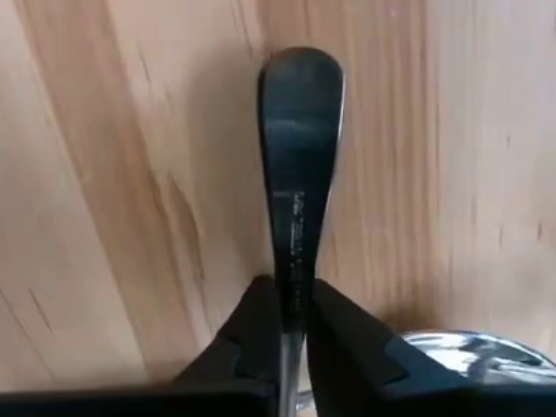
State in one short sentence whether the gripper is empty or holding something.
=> The gripper is holding something.
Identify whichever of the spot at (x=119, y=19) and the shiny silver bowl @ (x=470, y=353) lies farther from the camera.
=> shiny silver bowl @ (x=470, y=353)
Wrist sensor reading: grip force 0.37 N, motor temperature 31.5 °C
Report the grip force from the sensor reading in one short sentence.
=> The grip force is 0.37 N.
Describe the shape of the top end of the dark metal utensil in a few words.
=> Flat with a rounded tip
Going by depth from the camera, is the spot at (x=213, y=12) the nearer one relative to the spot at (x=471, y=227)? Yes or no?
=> Yes
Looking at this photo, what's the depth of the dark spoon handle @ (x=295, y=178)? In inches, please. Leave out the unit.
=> 3.4
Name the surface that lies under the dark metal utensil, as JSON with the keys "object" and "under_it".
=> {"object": "dark metal utensil", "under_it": "wooden surface"}
